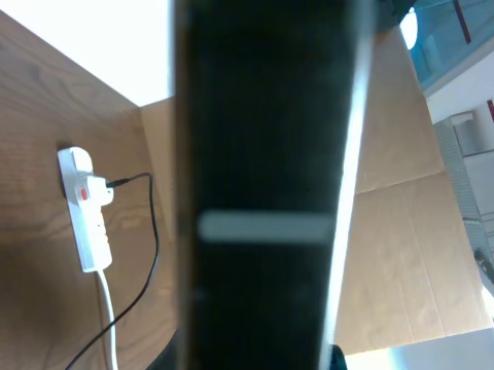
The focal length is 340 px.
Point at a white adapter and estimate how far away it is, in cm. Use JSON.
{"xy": [89, 194], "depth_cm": 52.2}
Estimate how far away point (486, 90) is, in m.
2.327
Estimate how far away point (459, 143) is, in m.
2.806
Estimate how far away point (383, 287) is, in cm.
86.5
